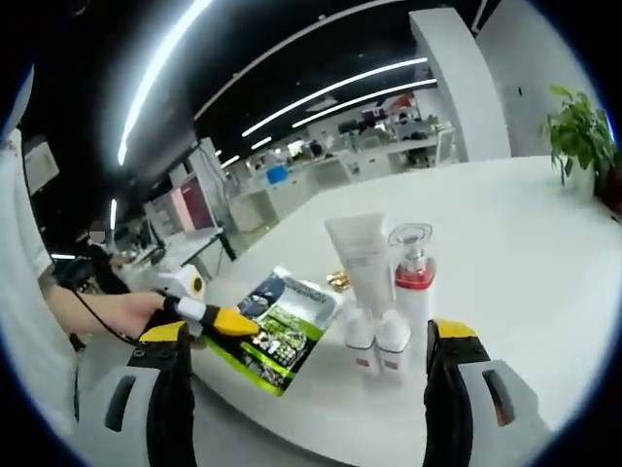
- Distance from the surface at x=305, y=197 to the surface at x=304, y=262?
- I'd say 232.7 centimetres.
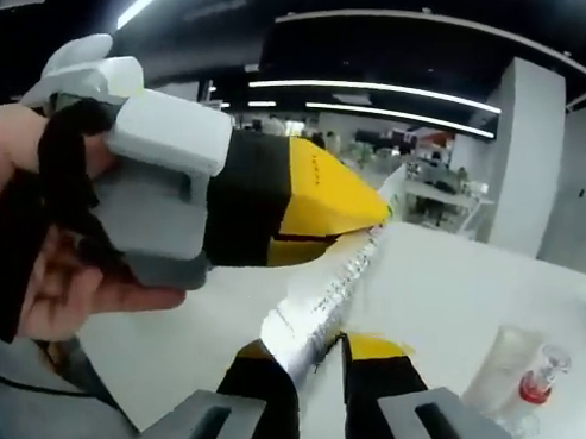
- Distance from the surface at x=512, y=200 to the surface at x=447, y=41?
- I'd say 221.5 centimetres.
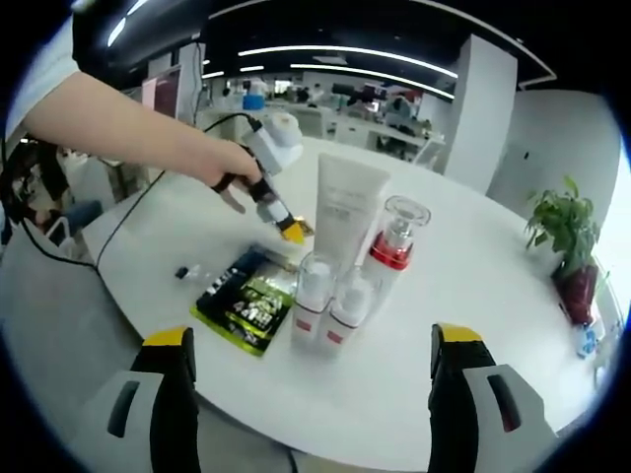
- Distance from the surface at x=326, y=190 to the surface at x=455, y=118?
- I'd say 295.6 centimetres.
